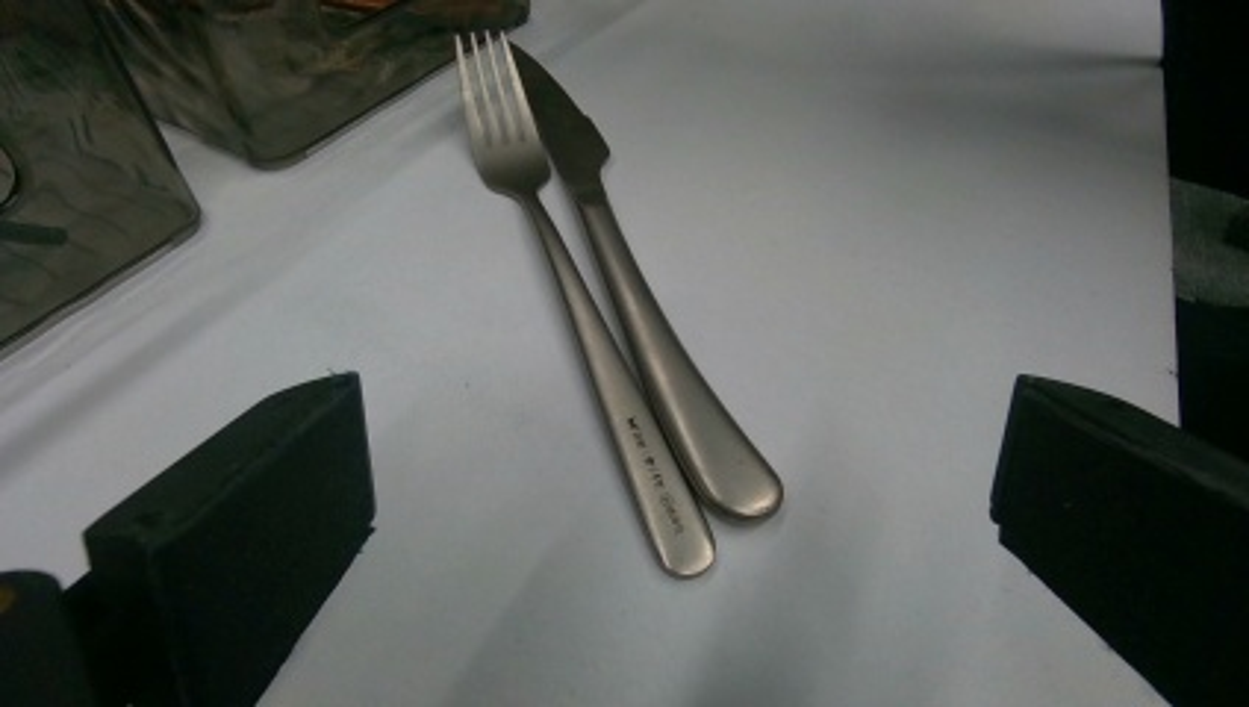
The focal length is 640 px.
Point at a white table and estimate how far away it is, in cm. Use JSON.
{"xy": [914, 222], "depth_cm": 21.6}
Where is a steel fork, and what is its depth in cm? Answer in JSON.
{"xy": [567, 281], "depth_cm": 18.1}
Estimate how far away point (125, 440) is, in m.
0.144
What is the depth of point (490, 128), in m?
0.232
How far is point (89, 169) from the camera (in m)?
0.156
